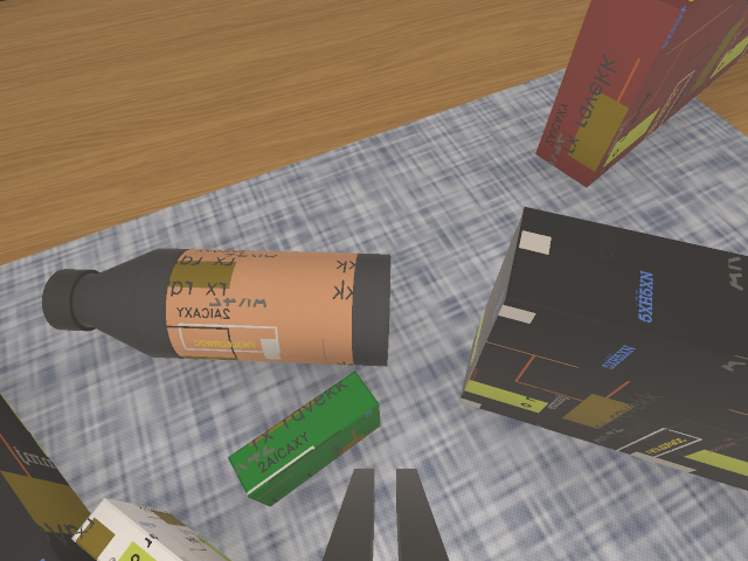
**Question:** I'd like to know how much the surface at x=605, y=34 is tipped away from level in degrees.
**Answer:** 90 deg.

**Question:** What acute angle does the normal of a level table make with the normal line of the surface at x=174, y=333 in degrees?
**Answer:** 58 deg.

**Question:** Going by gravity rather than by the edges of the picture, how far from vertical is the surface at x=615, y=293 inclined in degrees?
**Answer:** 90 deg.

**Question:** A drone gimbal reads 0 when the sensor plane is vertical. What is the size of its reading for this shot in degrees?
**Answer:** 59 deg.

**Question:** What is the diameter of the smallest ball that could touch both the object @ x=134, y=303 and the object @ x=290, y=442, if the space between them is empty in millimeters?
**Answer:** 8 mm.

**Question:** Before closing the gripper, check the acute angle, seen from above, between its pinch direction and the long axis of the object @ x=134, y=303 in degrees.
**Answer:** 2 deg.

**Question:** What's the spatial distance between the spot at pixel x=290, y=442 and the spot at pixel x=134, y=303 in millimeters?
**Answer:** 90 mm.

